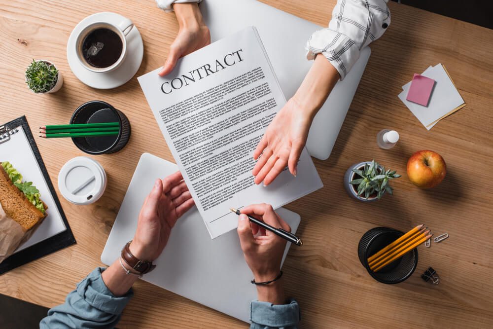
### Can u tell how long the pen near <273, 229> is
0.130 m

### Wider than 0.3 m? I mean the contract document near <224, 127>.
no

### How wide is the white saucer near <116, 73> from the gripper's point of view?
0.138 m

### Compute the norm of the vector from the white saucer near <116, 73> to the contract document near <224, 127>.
0.228 m

